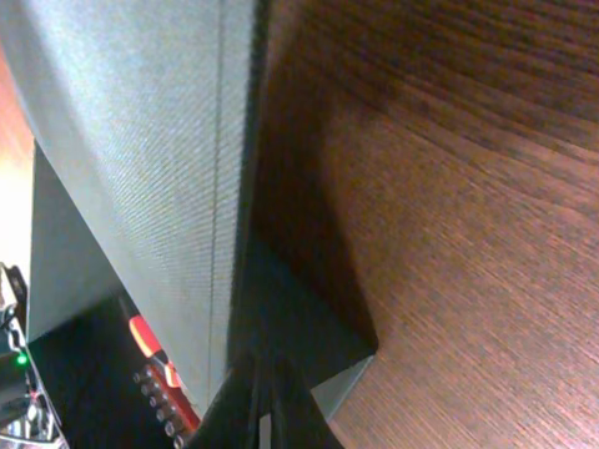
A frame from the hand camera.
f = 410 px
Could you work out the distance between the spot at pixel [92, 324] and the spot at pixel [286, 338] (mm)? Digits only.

227

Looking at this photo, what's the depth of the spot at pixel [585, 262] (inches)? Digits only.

4.9

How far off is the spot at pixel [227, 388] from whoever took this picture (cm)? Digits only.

7.2

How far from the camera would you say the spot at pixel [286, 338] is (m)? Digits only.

0.170

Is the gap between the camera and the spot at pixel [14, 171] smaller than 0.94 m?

Yep

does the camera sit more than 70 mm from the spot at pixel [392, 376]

Yep

